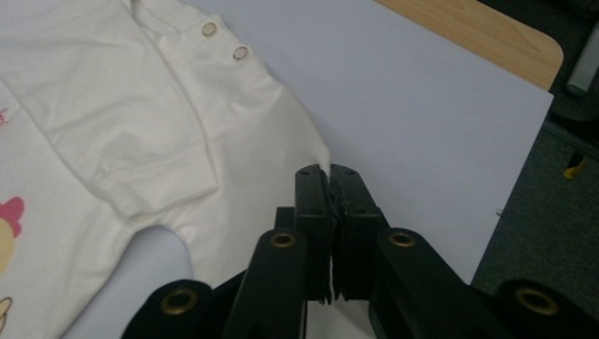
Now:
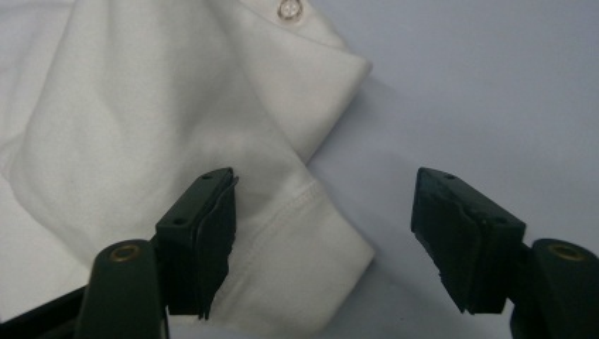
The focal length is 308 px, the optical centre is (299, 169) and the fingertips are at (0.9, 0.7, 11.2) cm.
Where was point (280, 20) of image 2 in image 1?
[234, 60]
